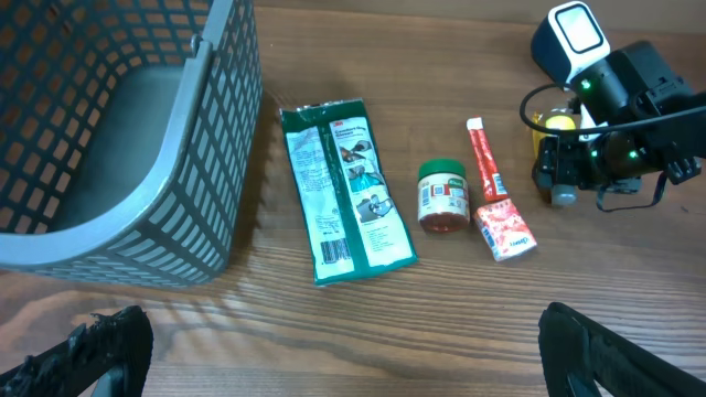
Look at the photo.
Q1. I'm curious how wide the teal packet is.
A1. around 0.123 m

